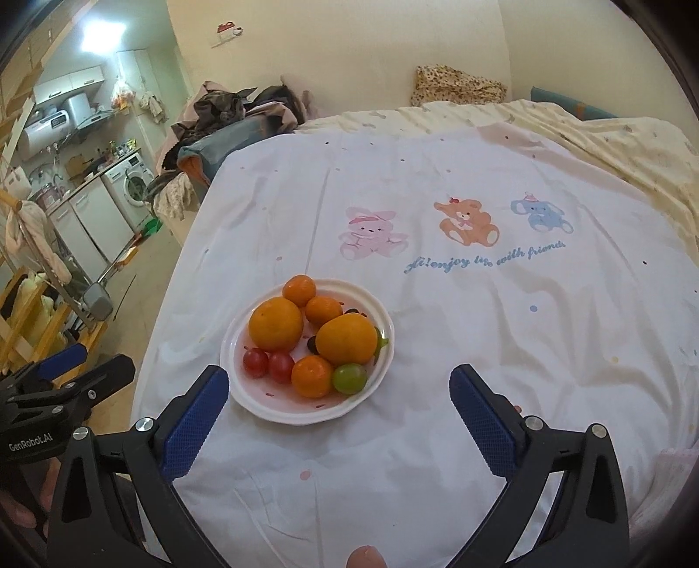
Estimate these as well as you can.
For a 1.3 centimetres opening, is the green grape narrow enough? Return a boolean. false
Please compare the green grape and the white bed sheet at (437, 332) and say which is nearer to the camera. the green grape
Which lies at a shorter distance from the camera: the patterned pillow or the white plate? the white plate
